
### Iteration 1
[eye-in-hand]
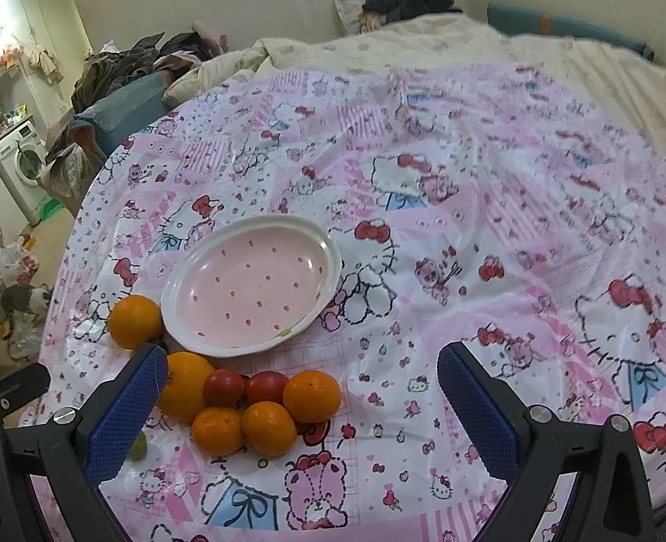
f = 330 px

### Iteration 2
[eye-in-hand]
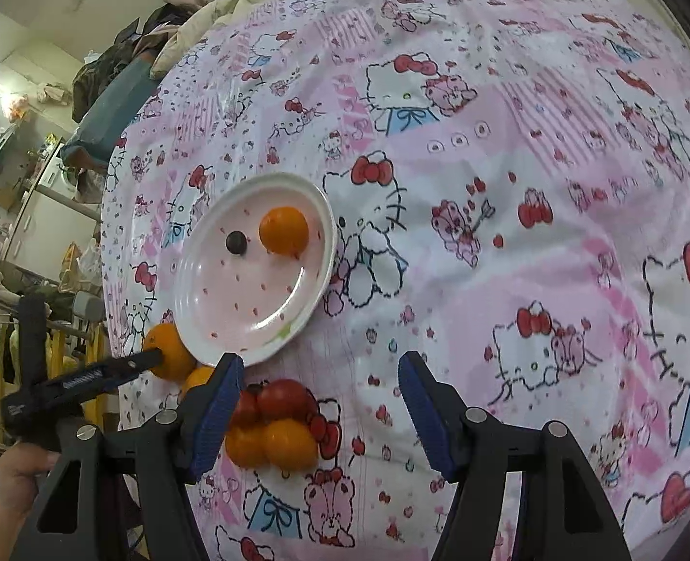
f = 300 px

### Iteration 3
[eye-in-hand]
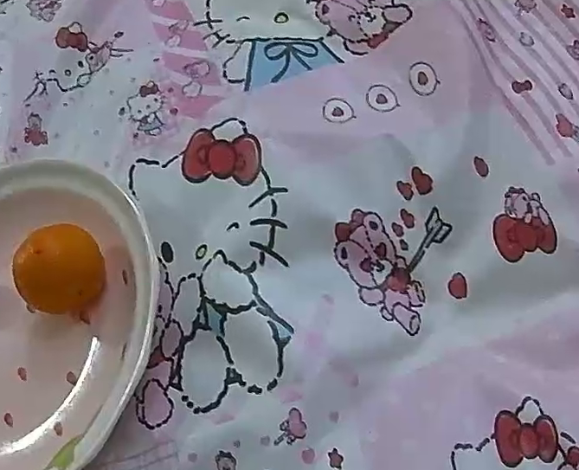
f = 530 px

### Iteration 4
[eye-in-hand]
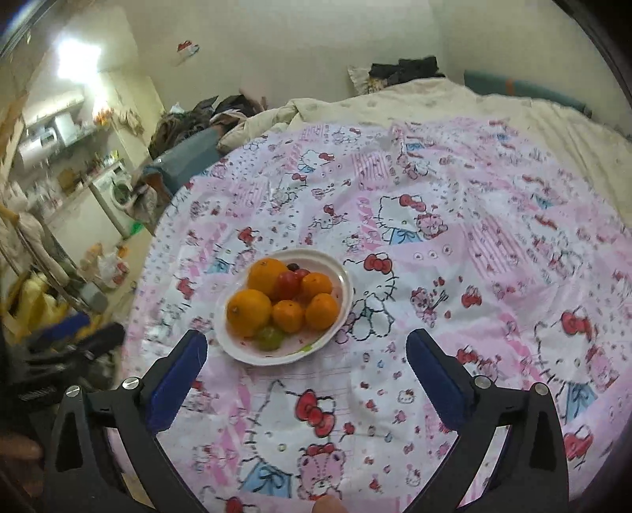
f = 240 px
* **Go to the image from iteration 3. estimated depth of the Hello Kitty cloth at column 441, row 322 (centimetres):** 20
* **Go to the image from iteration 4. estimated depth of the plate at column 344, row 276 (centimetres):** 32
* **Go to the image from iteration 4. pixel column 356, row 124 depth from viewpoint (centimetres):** 79
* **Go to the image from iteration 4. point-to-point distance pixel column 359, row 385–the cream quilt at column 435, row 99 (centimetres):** 122
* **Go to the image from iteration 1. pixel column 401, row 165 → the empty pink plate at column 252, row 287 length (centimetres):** 27
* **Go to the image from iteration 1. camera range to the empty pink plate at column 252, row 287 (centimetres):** 36
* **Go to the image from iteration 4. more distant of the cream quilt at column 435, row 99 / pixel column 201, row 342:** cream quilt at column 435, row 99
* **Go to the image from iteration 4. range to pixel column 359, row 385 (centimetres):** 22
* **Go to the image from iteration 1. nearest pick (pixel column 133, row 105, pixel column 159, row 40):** pixel column 133, row 105
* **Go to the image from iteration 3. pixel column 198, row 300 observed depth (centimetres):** 22
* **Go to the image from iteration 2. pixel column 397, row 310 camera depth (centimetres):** 20
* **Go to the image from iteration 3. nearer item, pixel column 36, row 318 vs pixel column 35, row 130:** pixel column 36, row 318
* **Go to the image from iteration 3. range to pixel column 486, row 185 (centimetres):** 22
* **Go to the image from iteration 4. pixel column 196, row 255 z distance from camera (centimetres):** 46
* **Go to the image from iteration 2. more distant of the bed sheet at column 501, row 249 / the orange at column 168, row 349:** orange
